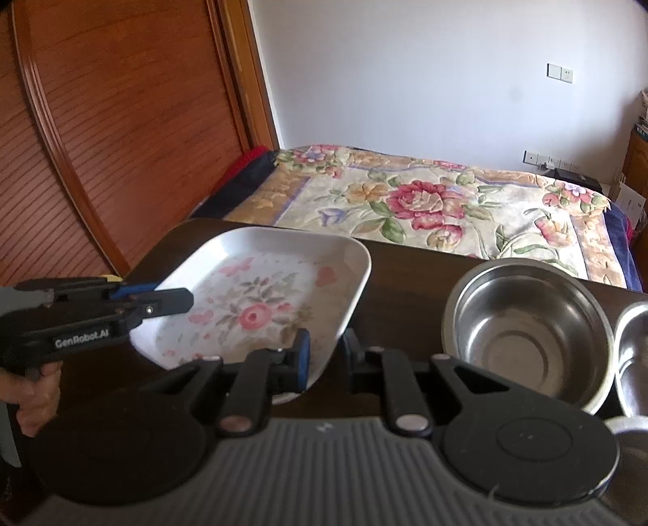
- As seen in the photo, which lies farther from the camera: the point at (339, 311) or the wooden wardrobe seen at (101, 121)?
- The wooden wardrobe seen at (101, 121)
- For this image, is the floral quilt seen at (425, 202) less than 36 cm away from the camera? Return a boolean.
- False
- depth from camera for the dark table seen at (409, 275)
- About 24.3 cm
